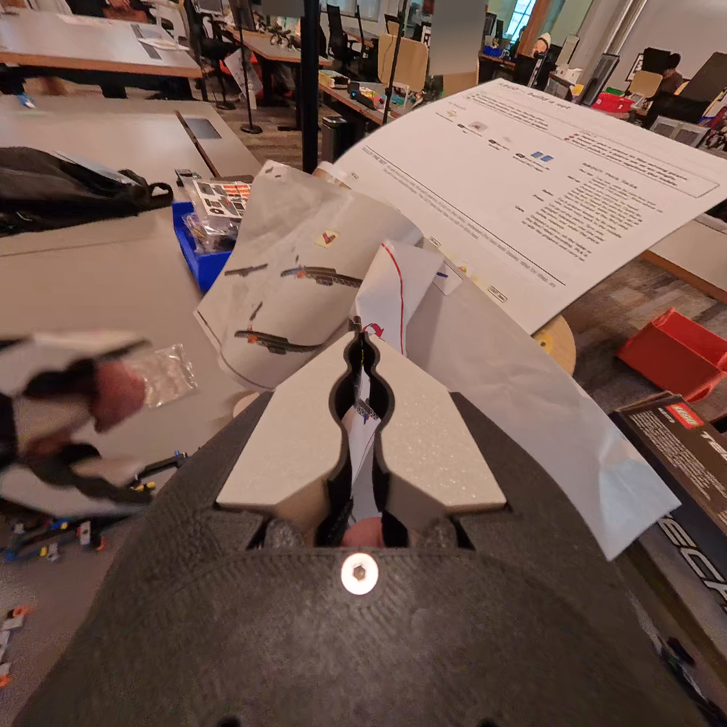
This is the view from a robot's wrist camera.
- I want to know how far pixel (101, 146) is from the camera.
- About 1016 millimetres.
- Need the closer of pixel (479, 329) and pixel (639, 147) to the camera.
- Pixel (479, 329).
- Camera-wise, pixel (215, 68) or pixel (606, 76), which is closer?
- Pixel (606, 76).
